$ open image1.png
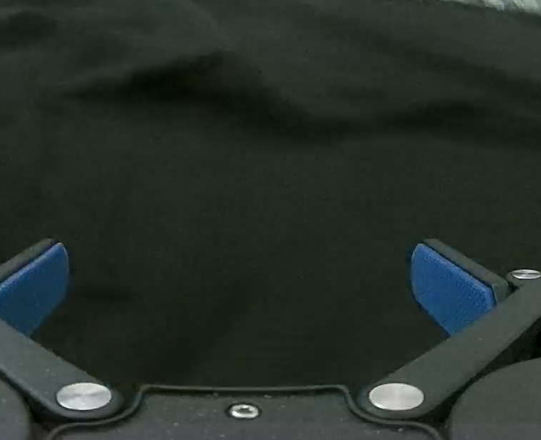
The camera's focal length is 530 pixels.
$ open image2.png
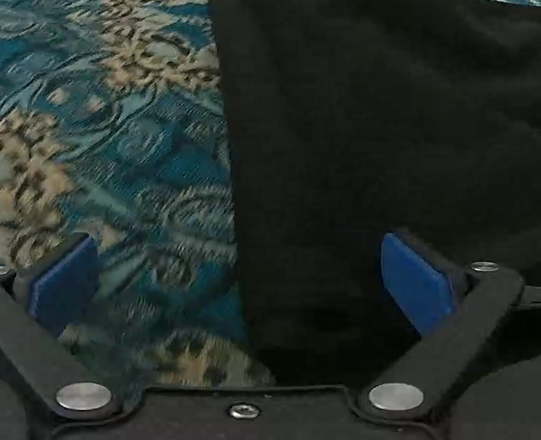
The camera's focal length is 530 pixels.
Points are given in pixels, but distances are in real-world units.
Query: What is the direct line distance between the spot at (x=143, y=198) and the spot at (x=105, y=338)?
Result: The Euclidean distance from the spot at (x=143, y=198) to the spot at (x=105, y=338) measures 0.058 metres.
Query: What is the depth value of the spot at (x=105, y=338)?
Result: The z-distance from the camera to the spot at (x=105, y=338) is 0.146 metres.
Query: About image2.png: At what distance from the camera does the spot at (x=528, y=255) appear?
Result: Measured from the camera, the spot at (x=528, y=255) is 0.164 metres away.
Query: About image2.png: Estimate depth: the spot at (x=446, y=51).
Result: The range from the camera to the spot at (x=446, y=51) is 0.254 metres.
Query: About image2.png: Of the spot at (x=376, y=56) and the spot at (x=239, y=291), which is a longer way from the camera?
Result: Of the spot at (x=376, y=56) and the spot at (x=239, y=291), the more remote from the camera is the spot at (x=376, y=56).
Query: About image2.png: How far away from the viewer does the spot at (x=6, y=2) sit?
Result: Seen from the camera, the spot at (x=6, y=2) lies at a depth of 0.267 metres.
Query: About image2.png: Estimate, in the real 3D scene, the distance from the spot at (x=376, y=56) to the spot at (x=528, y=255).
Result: The real-world distance between the spot at (x=376, y=56) and the spot at (x=528, y=255) is approximately 0.121 metres.
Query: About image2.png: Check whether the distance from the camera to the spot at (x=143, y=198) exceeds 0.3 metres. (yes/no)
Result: no
